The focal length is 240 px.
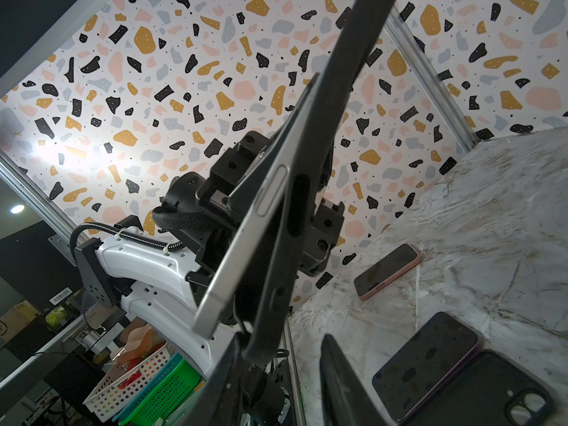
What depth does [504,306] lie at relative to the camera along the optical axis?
1.030 feet

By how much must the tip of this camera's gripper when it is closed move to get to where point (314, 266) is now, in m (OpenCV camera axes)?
(0.022, -0.016, 0.066)

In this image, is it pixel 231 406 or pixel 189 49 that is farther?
pixel 189 49

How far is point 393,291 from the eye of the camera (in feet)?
1.545

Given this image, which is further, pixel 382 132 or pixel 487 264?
pixel 382 132

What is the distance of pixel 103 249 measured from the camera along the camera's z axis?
330mm

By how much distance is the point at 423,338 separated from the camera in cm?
34.8

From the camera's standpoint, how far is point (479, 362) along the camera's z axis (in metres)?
0.283

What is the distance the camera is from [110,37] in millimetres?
653

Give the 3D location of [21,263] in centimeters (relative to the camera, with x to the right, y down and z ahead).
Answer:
(-73.7, 13.3, 66.9)

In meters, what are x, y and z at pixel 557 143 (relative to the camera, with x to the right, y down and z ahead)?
(0.523, -0.124, 0.460)

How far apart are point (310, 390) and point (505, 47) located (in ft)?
2.470

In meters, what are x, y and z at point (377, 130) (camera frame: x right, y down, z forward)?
(0.276, -0.229, 0.710)

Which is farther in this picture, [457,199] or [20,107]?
[20,107]

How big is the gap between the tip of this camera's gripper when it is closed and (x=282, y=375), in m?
0.480

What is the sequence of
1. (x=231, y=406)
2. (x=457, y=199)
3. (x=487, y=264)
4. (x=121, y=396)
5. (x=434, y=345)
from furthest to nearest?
(x=121, y=396) > (x=457, y=199) > (x=487, y=264) > (x=434, y=345) > (x=231, y=406)

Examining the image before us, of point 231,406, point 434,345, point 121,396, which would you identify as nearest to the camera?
point 231,406

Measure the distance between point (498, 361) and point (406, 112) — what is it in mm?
627

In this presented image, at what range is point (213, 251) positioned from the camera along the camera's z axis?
0.252 metres

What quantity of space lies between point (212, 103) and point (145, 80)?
19.4 centimetres

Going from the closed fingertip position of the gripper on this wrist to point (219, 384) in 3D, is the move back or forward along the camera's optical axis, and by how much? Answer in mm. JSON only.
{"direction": "back", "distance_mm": 27}

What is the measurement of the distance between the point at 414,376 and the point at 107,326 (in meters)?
0.847

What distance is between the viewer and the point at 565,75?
1.483 ft

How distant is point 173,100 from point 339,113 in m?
0.731

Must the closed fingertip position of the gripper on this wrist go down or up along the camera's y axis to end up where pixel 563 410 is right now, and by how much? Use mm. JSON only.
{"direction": "down", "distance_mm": 116}

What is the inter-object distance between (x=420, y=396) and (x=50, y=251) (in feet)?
3.210

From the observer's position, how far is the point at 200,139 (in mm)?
688
